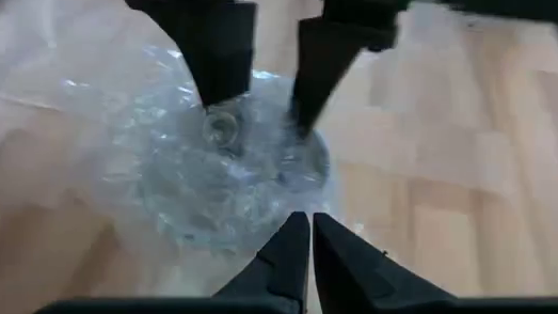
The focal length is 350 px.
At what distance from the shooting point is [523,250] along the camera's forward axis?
9.72 inches

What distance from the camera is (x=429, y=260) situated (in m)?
0.240

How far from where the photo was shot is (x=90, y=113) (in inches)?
12.83

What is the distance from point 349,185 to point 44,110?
291 mm

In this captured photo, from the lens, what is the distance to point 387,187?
0.280 metres

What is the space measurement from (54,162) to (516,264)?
1.201 ft

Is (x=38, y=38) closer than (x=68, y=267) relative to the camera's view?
No

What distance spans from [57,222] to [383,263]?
0.259 metres

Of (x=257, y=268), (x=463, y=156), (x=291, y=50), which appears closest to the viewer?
(x=257, y=268)

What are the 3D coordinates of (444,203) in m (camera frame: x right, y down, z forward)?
(0.131, 0.037, 0.272)

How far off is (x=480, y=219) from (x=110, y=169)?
0.298 metres

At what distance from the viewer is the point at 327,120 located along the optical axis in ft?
1.083

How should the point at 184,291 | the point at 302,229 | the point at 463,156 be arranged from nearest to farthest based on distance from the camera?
1. the point at 302,229
2. the point at 184,291
3. the point at 463,156

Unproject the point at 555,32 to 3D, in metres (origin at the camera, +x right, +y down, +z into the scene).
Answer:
(0.362, -0.163, 0.452)

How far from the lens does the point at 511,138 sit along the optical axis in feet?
1.056

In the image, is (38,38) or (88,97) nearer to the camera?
(88,97)

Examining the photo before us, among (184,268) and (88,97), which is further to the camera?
(88,97)

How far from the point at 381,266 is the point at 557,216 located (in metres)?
0.283

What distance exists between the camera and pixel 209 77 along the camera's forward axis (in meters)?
0.142

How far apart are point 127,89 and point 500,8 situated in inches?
13.23

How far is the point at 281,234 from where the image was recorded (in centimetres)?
8.5

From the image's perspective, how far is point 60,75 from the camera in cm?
36.1

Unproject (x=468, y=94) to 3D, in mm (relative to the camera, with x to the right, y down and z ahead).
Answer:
(199, -65, 362)
